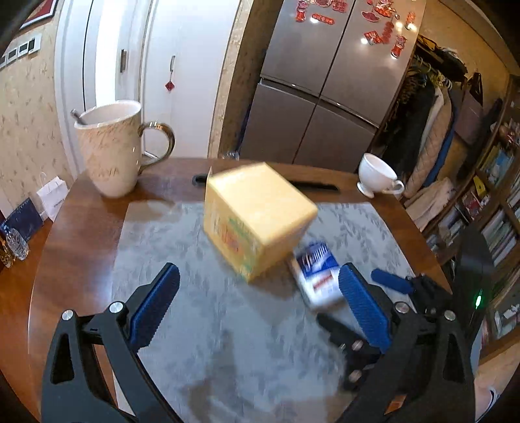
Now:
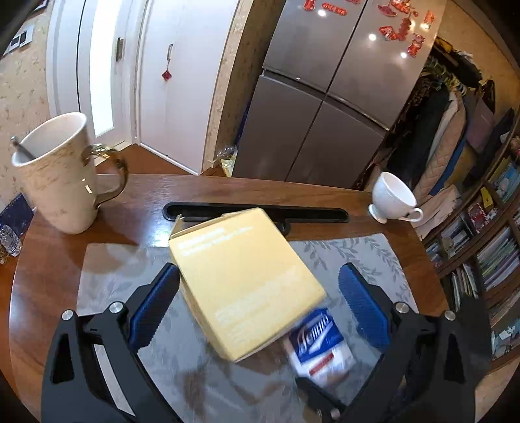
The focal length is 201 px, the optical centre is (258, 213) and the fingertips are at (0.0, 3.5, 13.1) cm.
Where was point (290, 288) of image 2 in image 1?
[292, 202]
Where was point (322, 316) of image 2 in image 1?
[320, 246]
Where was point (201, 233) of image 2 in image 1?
[230, 174]
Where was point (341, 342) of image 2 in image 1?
[337, 267]
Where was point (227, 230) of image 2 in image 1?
[248, 172]
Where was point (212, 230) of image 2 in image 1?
[238, 171]
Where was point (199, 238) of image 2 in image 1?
[230, 177]
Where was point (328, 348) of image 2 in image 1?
[327, 268]
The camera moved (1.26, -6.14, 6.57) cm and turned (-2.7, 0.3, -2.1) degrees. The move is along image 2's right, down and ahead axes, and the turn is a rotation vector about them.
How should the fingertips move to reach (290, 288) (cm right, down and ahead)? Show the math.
In image 1: (292, 202)
Lens distortion: small
Without the rotation = (292, 202) rotated by (2.7, -0.3, 2.1) degrees = (292, 194)
Shift in y = 194 - 288 = -94 px
Pixels from centre = 194 - 213 = -19 px
Depth = (focal length * move down - pixels from centre * move ahead) / shift = (201 * (-6.14) - (-19) * 6.57) / (-94) = (-1234.14 - (-124.83)) / (-94) = -1109.31 / (-94) = 11.8 cm
Right of the camera: about 2.0 cm
Down from the camera: about 4.6 cm
From the fingertips = (right, down, depth) - fingertips = (2.0, 4.6, 11.8) - (0.0, 3.5, 13.1) = (2.0, 1.1, -1.3) cm
Between the fingers? maybe
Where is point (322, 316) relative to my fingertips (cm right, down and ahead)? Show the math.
In image 1: (320, 246)
Lens distortion: too large to triangulate
Estimated depth: about 15.4 cm
Right of the camera: about 5.7 cm
Down from the camera: about 9.1 cm
From the fingertips = (right, down, depth) - fingertips = (5.7, 9.1, 15.4) - (0.0, 3.5, 13.1) = (5.7, 5.6, 2.3) cm
Between the fingers? no
